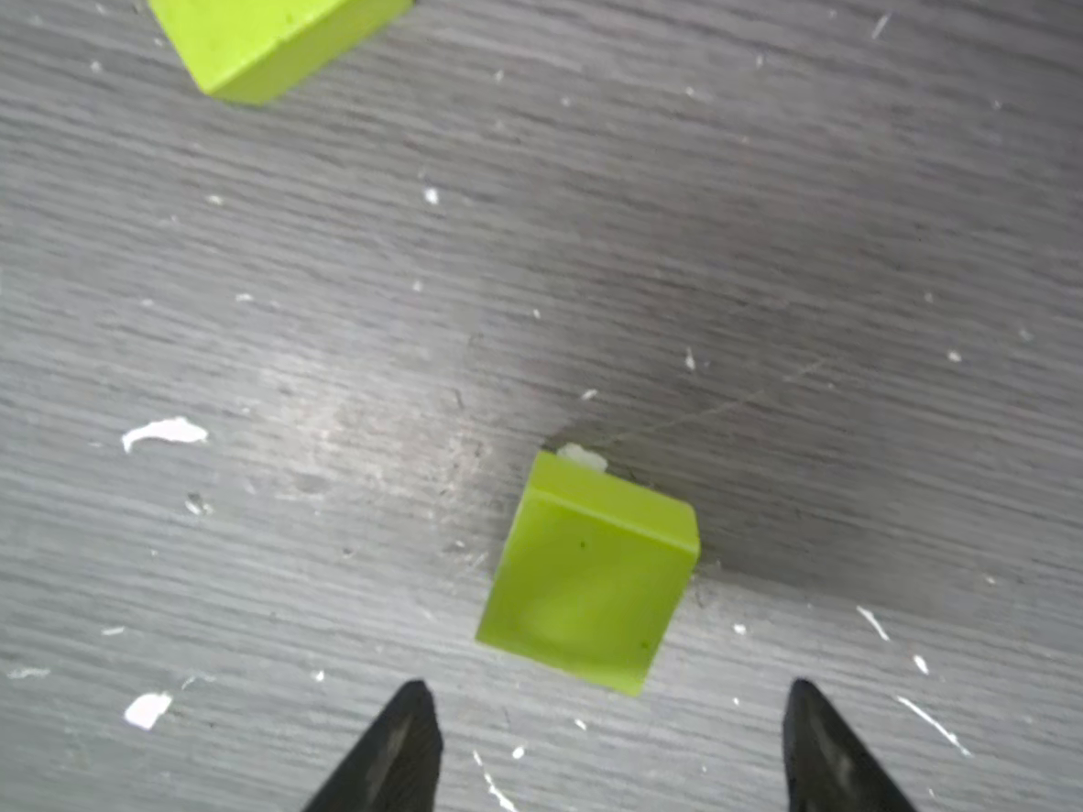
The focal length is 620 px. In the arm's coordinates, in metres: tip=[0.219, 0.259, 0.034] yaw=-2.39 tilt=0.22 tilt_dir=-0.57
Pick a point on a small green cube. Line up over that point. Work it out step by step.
Small green cube: at (591, 573)
Going straight down, the gripper lands at: (628, 698)
Gap right in the picture ≈ -0.006 m
Gap up in the picture ≈ 0.020 m
Picture right, in the arm's axes = (cos(yaw), sin(yaw)) = (cos(-2.39), sin(-2.39)) = (-0.731, -0.683)
Picture up, in the arm's axes = (-sin(yaw), cos(yaw)) = (0.683, -0.731)
Move = gap right × picture right + gap up × picture up = -0.006 × (-0.731, -0.683) + 0.020 × (0.683, -0.731) = (0.018, -0.011) m
New position = tip + move = (0.219, 0.259) + (0.018, -0.011) = (0.237, 0.248) m
Distance to move = √(0.018² + (-0.011)²) = 0.021 m
Lined up before the move (within 0.02 m)? 0.021 ≥ 0.02, so no
